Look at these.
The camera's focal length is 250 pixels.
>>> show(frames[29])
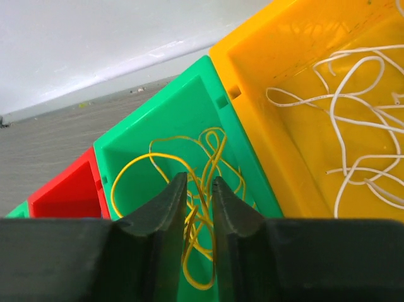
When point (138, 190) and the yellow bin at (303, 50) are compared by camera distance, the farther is point (138, 190).
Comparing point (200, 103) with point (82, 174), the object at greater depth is point (82, 174).
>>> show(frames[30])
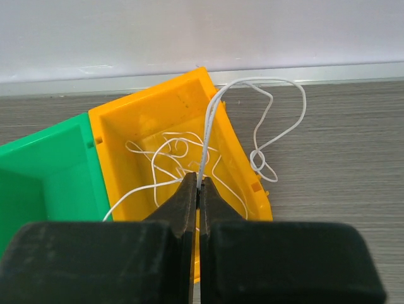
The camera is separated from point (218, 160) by 27.9 centimetres.
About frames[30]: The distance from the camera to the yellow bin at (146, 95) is 23.5 centimetres.
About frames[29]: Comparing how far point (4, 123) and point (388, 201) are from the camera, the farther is point (4, 123).
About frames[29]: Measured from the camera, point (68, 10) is 20.9 centimetres away.
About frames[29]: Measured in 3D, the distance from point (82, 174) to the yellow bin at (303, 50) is 20.4 centimetres.
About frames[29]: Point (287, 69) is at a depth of 17.2 centimetres.
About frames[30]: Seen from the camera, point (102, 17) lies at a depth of 26.1 centimetres.
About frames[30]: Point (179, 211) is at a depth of 9.1 centimetres.
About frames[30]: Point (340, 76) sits 30.3 centimetres from the camera.
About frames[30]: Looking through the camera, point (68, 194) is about 28.7 centimetres away.
